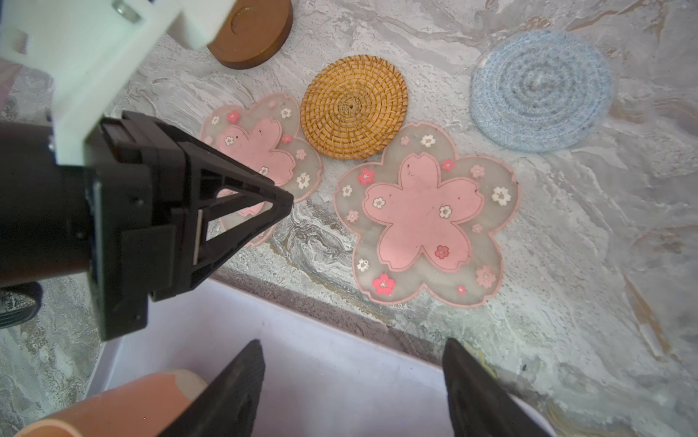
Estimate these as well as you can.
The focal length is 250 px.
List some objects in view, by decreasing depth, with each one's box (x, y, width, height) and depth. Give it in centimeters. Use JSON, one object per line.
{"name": "brown wooden coaster", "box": [208, 0, 85, 70], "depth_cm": 28.3}
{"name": "pink flower coaster", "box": [200, 93, 123, 153], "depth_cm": 26.0}
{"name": "woven rattan coaster", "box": [300, 55, 108, 105], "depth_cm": 24.0}
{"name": "blue woven coaster", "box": [471, 31, 140, 121], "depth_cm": 21.3}
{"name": "pink flower coaster", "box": [335, 123, 185, 184], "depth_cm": 21.1}
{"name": "orange cup", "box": [15, 370, 191, 67], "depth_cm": 16.7}

